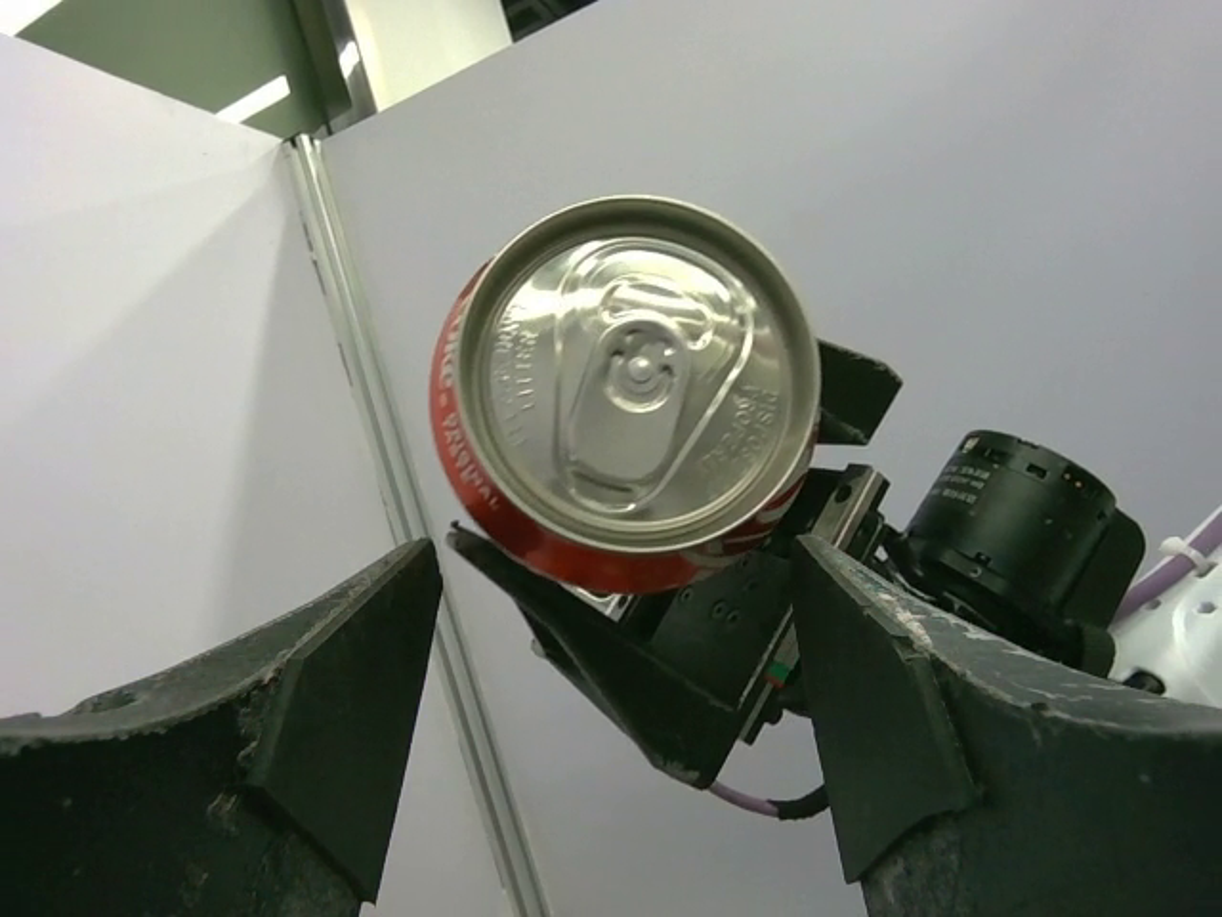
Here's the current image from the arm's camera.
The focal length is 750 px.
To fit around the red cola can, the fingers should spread 0.058 m.
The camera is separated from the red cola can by 0.107 m.
